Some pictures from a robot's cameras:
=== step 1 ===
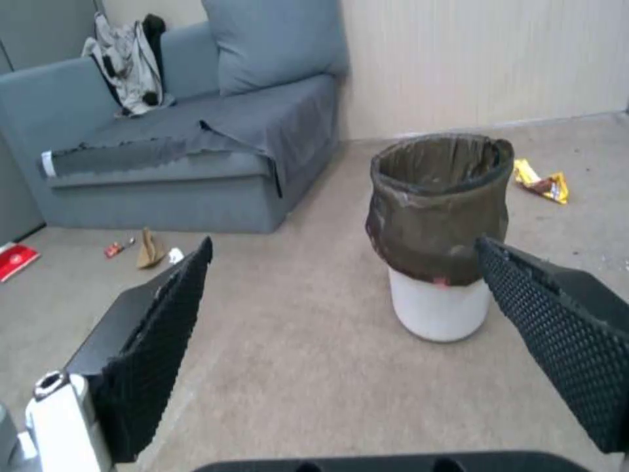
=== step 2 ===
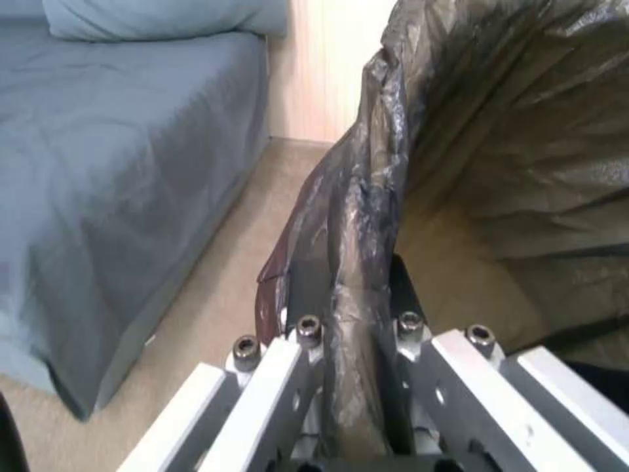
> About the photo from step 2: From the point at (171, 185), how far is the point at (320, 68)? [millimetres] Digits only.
585
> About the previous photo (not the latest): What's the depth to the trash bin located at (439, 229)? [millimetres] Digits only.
518
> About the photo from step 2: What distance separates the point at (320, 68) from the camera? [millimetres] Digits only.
954
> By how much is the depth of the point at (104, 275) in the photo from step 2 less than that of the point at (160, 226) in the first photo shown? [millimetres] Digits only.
957
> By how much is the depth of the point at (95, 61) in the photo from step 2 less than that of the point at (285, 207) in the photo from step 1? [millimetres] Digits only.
518
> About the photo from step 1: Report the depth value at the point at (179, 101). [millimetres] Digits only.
1847
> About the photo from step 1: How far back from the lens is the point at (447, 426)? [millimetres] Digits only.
520
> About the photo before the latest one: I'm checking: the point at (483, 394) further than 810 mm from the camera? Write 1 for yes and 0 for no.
0
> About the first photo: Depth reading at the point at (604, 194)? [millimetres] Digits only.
925
